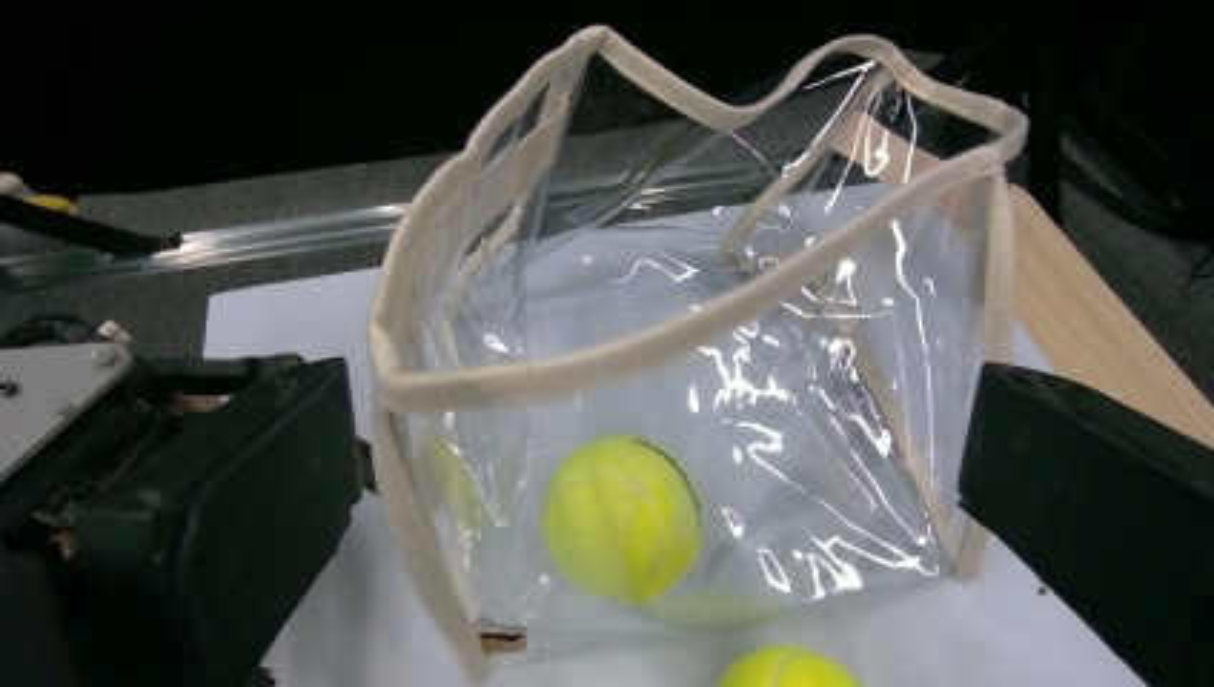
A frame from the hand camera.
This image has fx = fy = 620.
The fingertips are 22 centimetres off the table.
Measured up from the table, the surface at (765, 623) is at 0 centimetres.
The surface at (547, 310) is 0 centimetres above the table.
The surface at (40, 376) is 14 centimetres above the table.
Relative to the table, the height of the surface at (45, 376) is 14 centimetres.
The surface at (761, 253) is 4 centimetres above the table.
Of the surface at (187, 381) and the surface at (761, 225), the surface at (187, 381) is higher.
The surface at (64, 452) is 12 centimetres above the table.
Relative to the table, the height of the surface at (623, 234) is 2 centimetres.
